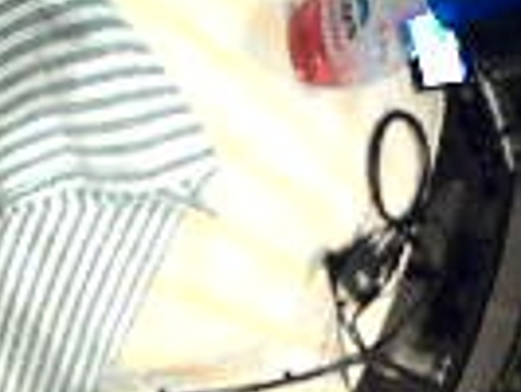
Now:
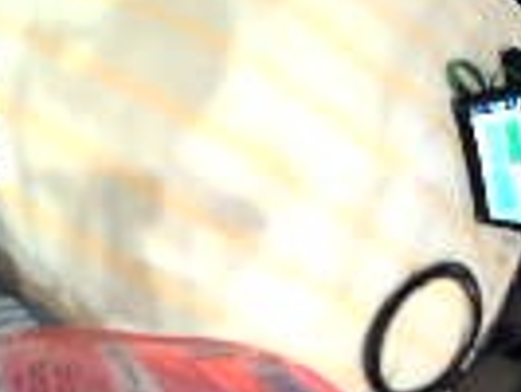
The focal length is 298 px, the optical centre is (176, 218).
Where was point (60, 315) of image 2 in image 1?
hidden
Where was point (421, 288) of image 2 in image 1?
[386, 117]
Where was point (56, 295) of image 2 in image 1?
hidden
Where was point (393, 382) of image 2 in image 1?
[383, 197]
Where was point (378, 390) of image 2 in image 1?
[377, 199]
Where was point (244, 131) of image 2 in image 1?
out of view
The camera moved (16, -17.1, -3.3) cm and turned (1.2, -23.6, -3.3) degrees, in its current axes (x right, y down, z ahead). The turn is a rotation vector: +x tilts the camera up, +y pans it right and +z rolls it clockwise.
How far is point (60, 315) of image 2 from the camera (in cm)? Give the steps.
Same point in image 1: hidden, so can't triangulate
Depth ≈ 24.0 cm
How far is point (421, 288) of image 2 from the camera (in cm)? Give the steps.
Same point in image 1: (386, 117)
Lens distortion: too large to triangulate
Depth ≈ 21.8 cm
